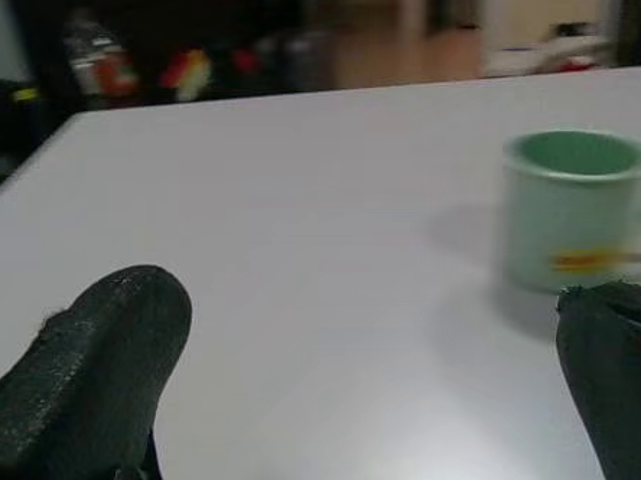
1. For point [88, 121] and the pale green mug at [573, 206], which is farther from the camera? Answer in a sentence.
That's point [88, 121].
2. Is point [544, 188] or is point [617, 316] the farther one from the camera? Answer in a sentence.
My answer is point [544, 188].
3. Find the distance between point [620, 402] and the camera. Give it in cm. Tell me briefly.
Roughly 8.2 cm.
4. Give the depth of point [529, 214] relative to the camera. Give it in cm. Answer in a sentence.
It's 32.7 cm away.
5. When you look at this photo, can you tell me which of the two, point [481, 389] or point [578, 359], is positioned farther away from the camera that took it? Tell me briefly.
point [481, 389]
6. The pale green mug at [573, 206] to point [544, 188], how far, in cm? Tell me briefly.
Best guess: 1.8 cm.
